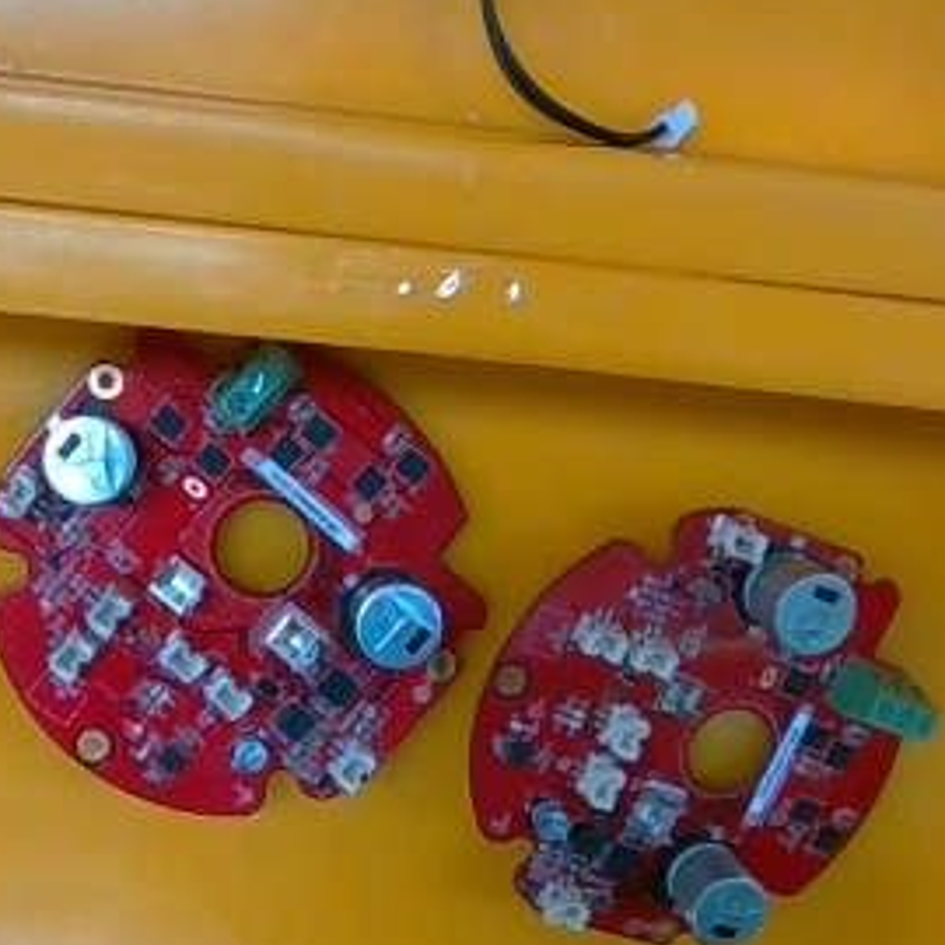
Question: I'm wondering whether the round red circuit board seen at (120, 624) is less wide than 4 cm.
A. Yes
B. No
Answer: B

